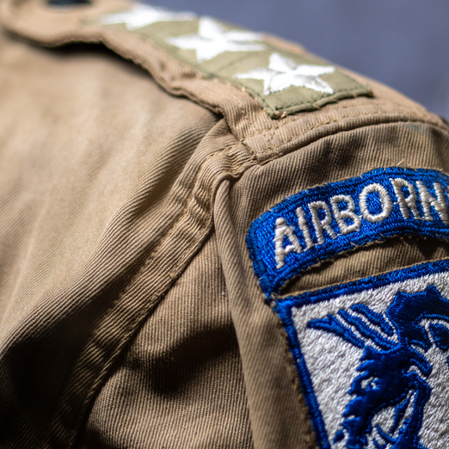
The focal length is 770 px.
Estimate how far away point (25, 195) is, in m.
0.194
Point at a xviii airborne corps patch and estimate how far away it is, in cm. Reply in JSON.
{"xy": [398, 373], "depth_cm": 15.7}
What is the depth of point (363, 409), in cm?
15.5
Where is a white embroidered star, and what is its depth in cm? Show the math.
Position in the image: (217, 40)
Opposite edges: (166, 39), (262, 40)
Size in the image = √((262 - 166)² + (40 - 39)²) = 96 px
Physical size ≈ 2.7 cm
Depth = focal length × physical size / size in the image = 770 × 2.7 / 96 = 21.7 cm
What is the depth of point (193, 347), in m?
0.166
